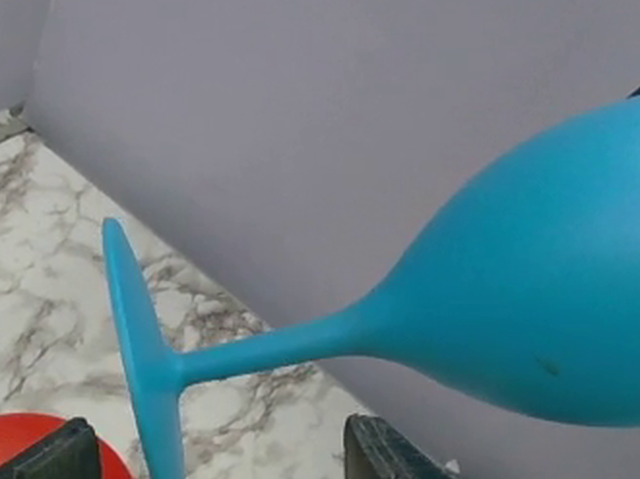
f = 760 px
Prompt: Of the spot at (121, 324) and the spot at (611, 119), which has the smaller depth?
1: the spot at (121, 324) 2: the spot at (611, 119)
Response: 1

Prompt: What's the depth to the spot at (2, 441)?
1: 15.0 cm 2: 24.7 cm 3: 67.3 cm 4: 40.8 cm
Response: 2

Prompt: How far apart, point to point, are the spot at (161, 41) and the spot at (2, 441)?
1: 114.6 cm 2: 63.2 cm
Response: 2

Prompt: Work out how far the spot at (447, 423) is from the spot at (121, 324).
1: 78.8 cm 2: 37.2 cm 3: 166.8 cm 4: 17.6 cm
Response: 1

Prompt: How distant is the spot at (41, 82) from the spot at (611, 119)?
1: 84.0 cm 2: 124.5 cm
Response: 1

